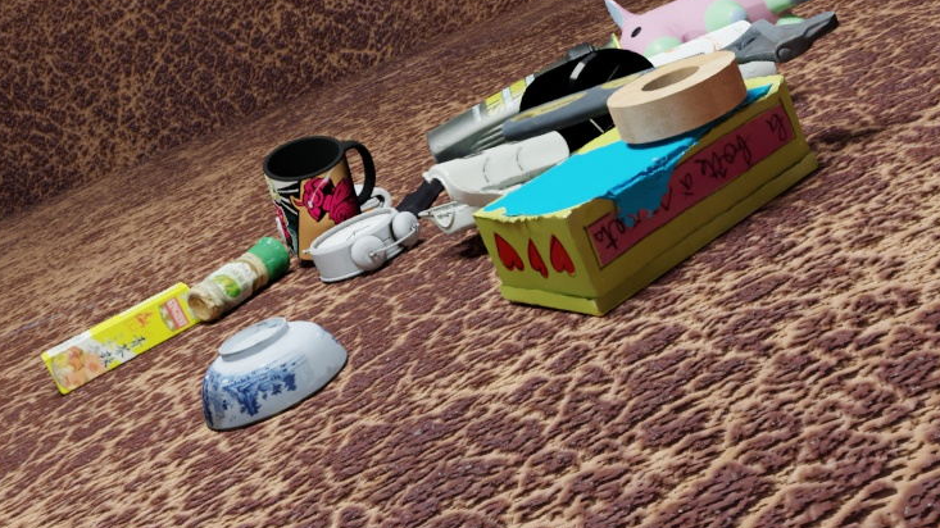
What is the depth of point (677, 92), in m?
0.802
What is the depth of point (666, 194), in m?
0.787
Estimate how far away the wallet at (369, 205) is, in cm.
128.5
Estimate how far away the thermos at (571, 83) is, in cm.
103.6
